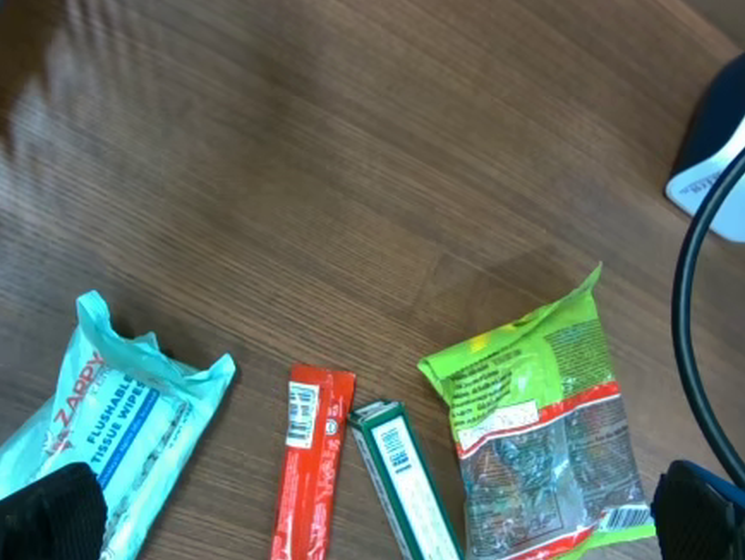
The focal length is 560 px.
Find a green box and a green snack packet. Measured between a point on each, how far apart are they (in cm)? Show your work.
Green box: pixel (387, 442), depth ≈ 27.8 cm
Green snack packet: pixel (524, 382), depth ≈ 30.3 cm
Gap across the image ≈ 7.9 cm
Depth gap = 30.3 - 27.8 = 2.5 cm
Distance = √(gap across the image² + depth gap²) = √(7.9² + 2.5²) = 8.3 cm
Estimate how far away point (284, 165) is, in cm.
31.0
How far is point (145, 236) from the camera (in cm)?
28.2
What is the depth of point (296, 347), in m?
0.302
